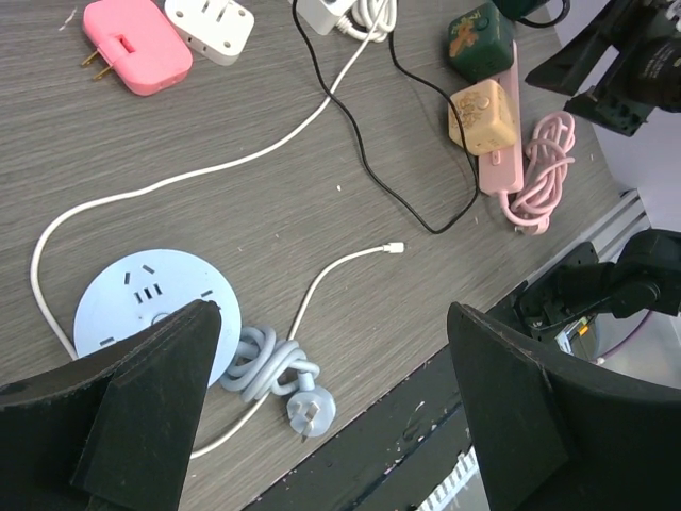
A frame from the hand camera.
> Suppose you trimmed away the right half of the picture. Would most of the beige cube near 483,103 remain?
no
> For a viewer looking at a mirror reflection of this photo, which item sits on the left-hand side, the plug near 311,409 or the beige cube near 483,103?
the beige cube
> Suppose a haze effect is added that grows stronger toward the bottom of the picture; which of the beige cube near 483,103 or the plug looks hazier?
the plug
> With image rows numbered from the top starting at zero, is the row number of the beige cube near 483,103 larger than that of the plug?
no
